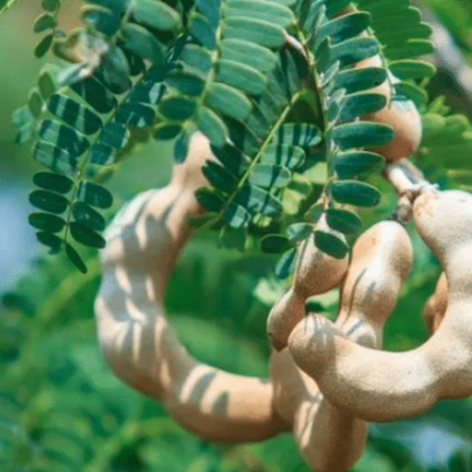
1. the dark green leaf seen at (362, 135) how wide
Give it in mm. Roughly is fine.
Approx. 7 mm.
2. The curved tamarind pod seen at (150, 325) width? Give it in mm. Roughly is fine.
Approx. 23 mm.
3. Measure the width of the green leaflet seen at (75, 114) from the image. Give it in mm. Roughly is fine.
Approx. 7 mm.
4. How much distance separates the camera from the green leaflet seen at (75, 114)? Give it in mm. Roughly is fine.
Approx. 682 mm.
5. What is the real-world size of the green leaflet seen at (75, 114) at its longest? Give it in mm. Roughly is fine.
Approx. 18 mm.
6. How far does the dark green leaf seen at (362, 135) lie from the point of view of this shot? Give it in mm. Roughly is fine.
Approx. 667 mm.
